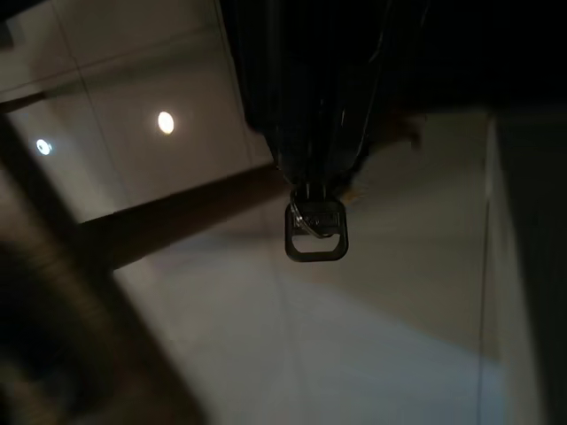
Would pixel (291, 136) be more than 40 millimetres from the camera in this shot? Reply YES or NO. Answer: YES
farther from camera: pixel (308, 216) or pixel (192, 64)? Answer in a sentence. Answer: For pixel (308, 216) versus pixel (192, 64), the deeper object is pixel (192, 64).
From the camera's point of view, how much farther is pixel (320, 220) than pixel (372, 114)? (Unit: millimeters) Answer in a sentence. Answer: The range offset of pixel (320, 220) beyond pixel (372, 114) is 51 millimetres.
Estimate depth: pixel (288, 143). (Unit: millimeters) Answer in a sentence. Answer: The depth of pixel (288, 143) is 81 millimetres.
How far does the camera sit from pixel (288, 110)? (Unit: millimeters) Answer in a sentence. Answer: From the viewpoint of this photo, pixel (288, 110) is 72 millimetres away.
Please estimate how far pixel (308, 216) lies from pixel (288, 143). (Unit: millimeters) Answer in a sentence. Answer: Taking depth into account, pixel (308, 216) and pixel (288, 143) are 43 millimetres apart.
